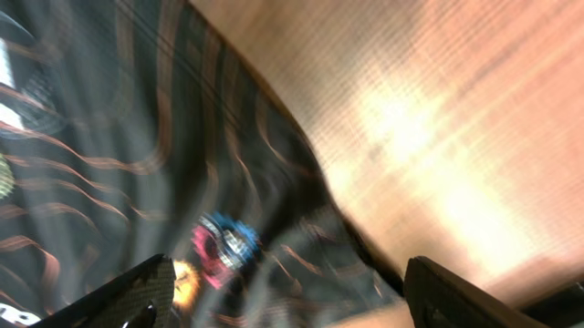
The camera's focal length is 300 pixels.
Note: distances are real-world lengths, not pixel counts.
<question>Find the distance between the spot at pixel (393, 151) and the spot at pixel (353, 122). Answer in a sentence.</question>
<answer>The straight-line distance between the spot at pixel (393, 151) and the spot at pixel (353, 122) is 2.7 centimetres.</answer>
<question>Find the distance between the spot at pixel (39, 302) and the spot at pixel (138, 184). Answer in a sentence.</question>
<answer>The straight-line distance between the spot at pixel (39, 302) and the spot at pixel (138, 184) is 12.2 centimetres.</answer>
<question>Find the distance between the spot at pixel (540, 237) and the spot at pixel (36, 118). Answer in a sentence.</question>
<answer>The straight-line distance between the spot at pixel (540, 237) and the spot at pixel (36, 118) is 28.1 centimetres.</answer>
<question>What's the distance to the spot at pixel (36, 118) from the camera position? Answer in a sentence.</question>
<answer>The spot at pixel (36, 118) sits 11.6 centimetres from the camera.</answer>
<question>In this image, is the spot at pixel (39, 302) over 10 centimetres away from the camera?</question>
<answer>yes</answer>
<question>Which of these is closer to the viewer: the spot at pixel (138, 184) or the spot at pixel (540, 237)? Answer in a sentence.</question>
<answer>Of the spot at pixel (138, 184) and the spot at pixel (540, 237), the lower depth value goes to the spot at pixel (138, 184).</answer>
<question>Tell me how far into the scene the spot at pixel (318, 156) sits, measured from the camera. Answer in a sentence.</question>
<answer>In this image, the depth of the spot at pixel (318, 156) is roughly 13.8 centimetres.</answer>
